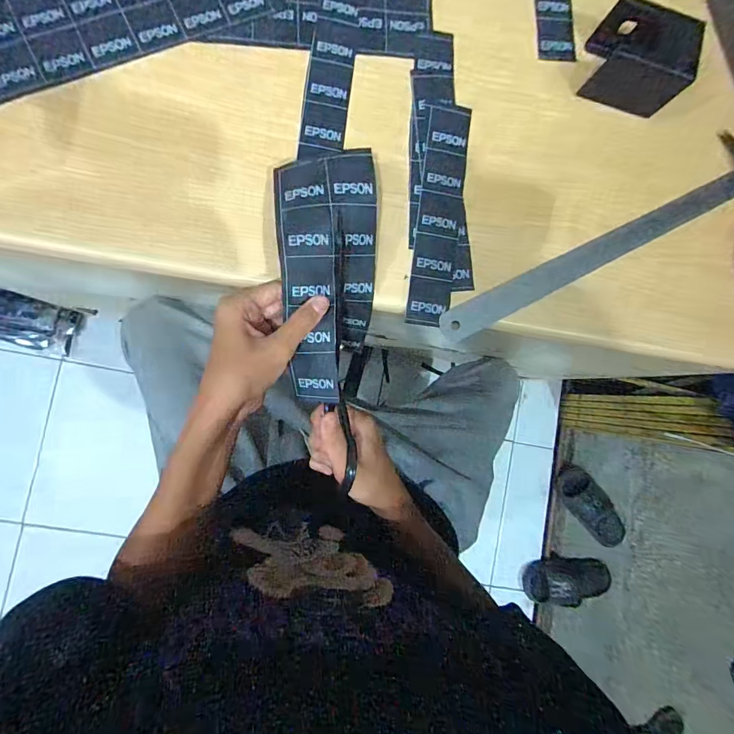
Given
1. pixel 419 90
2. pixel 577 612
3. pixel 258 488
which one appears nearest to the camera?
pixel 419 90

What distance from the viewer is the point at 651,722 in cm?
113.7

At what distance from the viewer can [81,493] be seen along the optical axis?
109.2 centimetres

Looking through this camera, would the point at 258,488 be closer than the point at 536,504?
Yes

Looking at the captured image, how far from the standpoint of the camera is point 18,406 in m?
1.069

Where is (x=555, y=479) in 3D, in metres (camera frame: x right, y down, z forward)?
(0.539, 0.322, 1.162)

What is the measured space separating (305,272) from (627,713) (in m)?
1.554

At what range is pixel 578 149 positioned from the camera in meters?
0.404

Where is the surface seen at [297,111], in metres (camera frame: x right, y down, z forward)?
(-0.061, -0.227, 0.363)

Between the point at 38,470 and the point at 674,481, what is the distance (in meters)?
1.705

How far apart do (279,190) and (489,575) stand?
114.0 cm

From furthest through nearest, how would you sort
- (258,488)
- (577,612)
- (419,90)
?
1. (577,612)
2. (258,488)
3. (419,90)

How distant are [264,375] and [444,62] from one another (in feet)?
1.112

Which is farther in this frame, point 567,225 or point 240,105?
point 567,225

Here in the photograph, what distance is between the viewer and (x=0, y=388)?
1037 millimetres

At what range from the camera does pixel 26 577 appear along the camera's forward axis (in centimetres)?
99.6

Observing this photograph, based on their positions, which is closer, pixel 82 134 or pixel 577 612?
pixel 82 134

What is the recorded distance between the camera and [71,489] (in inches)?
42.41

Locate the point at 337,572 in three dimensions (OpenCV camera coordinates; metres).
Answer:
(-0.026, 0.180, 0.357)

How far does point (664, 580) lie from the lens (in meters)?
1.183

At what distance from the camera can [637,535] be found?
1.195 metres

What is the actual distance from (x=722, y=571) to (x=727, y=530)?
0.114 metres

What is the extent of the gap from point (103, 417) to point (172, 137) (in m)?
1.016
